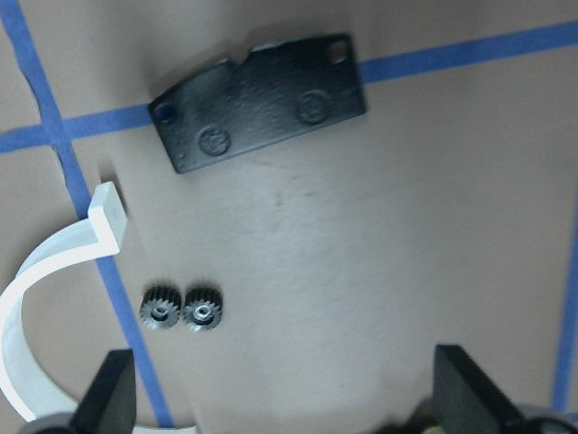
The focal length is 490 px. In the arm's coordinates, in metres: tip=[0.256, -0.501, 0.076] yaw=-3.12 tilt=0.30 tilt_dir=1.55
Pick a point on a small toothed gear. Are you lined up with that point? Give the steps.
Small toothed gear: at (161, 302)
Where the gripper would land: (271, 223)
Error right in the image ≈ -0.057 m
Error up in the image ≈ -0.041 m
Image right, in the arm's axes = (cos(yaw), sin(yaw)) = (cos(-3.12), sin(-3.12)) = (-1.000, -0.022)
Image up, in the arm's axes = (-sin(yaw), cos(yaw)) = (0.022, -1.000)
Move = error right × image right + error up × image up = -0.057 × (-1.000, -0.022) + (-0.041) × (0.022, -1.000) = (0.056, 0.042) m
New position = tip + move = (0.256, -0.501) + (0.056, 0.042) = (0.312, -0.459) m
Length of the move = √(0.056² + 0.042²) = 0.070 m
Lined up (within 0.02 m)? 0.070 ≥ 0.02, so no
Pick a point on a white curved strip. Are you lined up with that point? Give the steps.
White curved strip: at (94, 238)
Where the gripper would land: (271, 223)
Error right in the image ≈ -0.083 m
Error up in the image ≈ 0.004 m
Image right, in the arm's axes = (cos(yaw), sin(yaw)) = (cos(-3.12), sin(-3.12)) = (-1.000, -0.022)
Image up, in the arm's axes = (-sin(yaw), cos(yaw)) = (0.022, -1.000)
Move = error right × image right + error up × image up = -0.083 × (-1.000, -0.022) + 0.004 × (0.022, -1.000) = (0.083, -0.002) m
New position = tip + move = (0.256, -0.501) + (0.083, -0.002) = (0.339, -0.503) m
Length of the move = √(0.083² + (-0.002)²) = 0.083 m
Lined up (within 0.02 m)? 0.083 ≥ 0.02, so no
